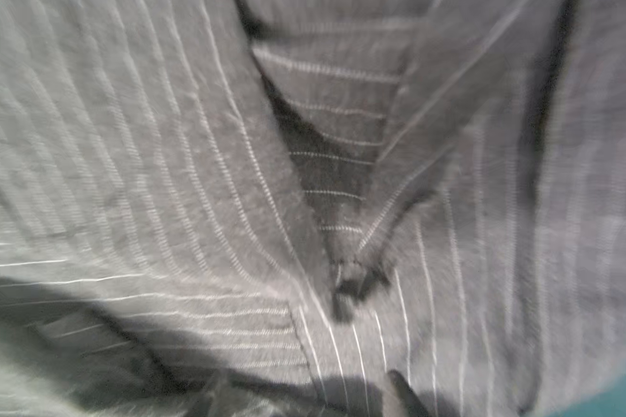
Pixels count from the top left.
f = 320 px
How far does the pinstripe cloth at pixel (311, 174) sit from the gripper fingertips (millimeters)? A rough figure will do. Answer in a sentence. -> From the fingertips, the distance to the pinstripe cloth comes to 72 mm.
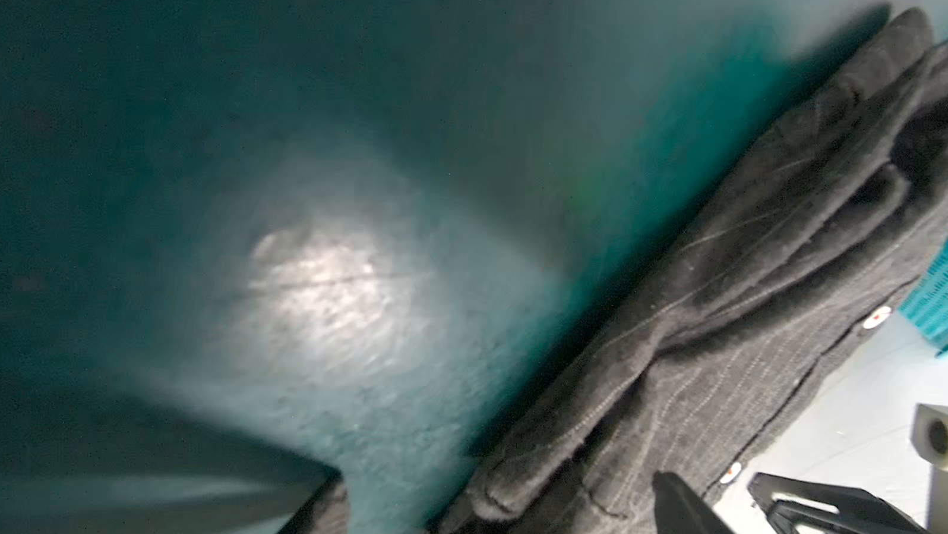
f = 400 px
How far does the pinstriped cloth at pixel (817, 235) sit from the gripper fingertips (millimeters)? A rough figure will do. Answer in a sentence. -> From the fingertips, the distance to the pinstriped cloth comes to 108 mm.
